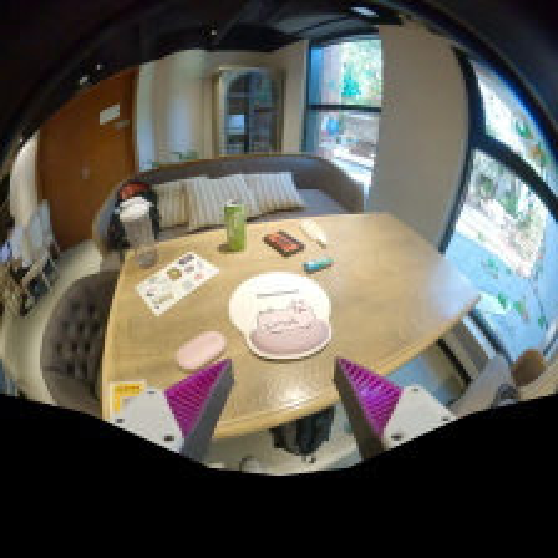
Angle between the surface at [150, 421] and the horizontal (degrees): 39
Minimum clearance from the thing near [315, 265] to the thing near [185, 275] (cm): 23
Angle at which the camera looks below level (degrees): 41
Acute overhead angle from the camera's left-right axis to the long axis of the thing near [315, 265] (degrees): 23
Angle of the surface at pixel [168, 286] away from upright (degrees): 90
